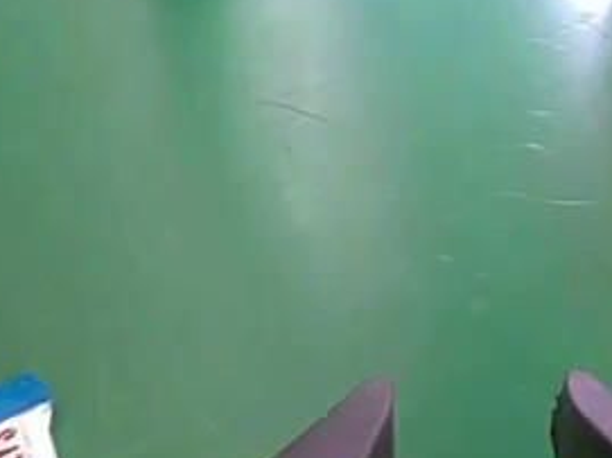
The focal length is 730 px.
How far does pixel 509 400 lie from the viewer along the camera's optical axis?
20.3 centimetres

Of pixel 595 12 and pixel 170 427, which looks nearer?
pixel 170 427

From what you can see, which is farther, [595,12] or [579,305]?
[595,12]

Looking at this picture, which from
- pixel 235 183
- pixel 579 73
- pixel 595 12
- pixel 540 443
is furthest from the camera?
pixel 595 12

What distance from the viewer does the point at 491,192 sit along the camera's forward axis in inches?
10.23

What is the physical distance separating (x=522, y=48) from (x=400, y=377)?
178 mm

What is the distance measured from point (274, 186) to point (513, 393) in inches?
4.54

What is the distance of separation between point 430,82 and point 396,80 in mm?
14

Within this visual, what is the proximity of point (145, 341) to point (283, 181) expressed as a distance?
0.258ft

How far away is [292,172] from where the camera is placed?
275mm

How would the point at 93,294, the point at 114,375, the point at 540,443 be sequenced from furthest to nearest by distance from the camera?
the point at 93,294 → the point at 114,375 → the point at 540,443

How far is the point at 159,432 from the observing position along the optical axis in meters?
0.21

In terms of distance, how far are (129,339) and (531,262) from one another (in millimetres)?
130

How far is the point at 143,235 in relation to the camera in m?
0.26

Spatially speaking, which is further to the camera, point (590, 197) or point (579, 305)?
point (590, 197)

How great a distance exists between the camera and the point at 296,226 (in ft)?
0.84

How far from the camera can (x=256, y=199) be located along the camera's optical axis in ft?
0.88

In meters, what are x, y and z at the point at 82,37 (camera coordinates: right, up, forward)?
(-0.096, 0.083, 0.346)

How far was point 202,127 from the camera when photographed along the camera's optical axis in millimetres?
297

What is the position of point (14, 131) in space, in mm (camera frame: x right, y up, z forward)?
(-109, 36, 302)

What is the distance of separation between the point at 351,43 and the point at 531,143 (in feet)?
0.32

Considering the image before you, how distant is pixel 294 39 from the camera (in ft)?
1.09

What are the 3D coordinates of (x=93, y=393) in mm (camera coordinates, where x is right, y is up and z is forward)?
(-60, -47, 217)
